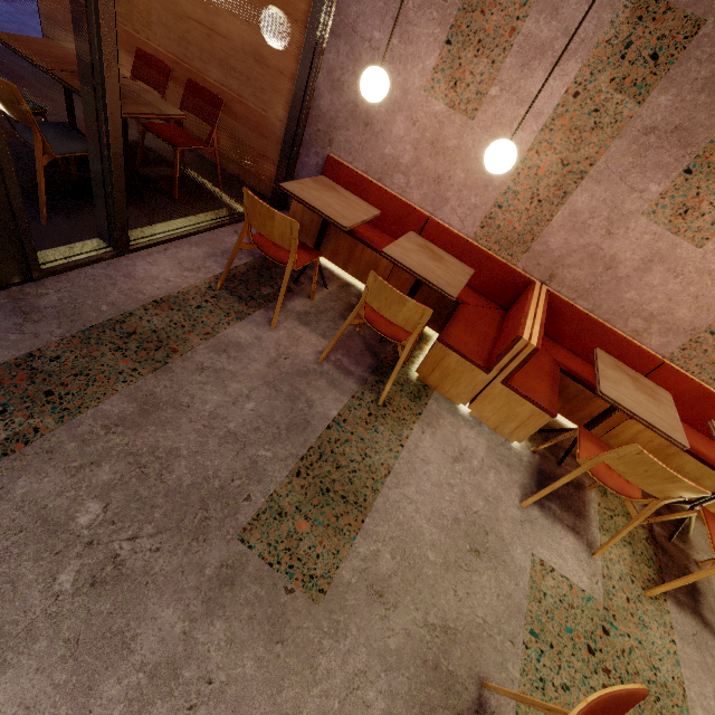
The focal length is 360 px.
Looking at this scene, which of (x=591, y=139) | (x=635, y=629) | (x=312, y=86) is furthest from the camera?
(x=312, y=86)

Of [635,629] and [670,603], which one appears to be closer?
[635,629]

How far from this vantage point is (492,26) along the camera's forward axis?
263 centimetres

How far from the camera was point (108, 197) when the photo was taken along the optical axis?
236 centimetres

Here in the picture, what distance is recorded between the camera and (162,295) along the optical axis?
256 cm

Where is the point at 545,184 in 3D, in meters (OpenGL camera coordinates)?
(1.55, 1.42, -2.94)

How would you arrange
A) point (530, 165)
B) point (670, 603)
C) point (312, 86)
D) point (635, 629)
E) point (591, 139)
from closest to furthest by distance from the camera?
point (635, 629) < point (670, 603) < point (591, 139) < point (530, 165) < point (312, 86)

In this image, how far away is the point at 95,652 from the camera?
1.28 m

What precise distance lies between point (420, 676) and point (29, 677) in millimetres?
1474

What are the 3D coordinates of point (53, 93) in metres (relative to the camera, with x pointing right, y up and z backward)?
(-3.42, 2.96, -4.01)

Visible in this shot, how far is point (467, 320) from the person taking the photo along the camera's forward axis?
10.0 feet

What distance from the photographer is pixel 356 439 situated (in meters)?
2.33

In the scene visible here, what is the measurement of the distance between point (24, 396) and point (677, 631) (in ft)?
13.1

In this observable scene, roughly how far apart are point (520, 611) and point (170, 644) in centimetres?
174

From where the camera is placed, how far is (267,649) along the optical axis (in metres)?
1.46

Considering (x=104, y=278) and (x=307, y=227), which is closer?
(x=104, y=278)

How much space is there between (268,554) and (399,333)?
156cm

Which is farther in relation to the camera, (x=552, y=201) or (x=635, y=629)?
(x=552, y=201)

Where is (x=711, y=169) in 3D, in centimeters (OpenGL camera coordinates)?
(245, 130, -247)

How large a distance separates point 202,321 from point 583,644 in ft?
9.94

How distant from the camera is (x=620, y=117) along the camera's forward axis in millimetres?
2553

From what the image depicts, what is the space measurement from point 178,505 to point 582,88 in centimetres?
371

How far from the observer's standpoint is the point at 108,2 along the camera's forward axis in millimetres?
1757
